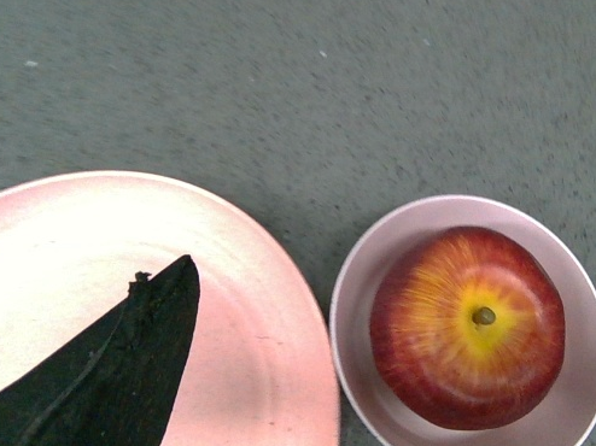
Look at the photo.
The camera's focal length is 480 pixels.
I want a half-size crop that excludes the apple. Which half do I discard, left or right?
right
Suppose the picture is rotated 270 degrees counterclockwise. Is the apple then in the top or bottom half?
bottom
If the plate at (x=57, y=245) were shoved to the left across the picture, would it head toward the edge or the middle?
the edge
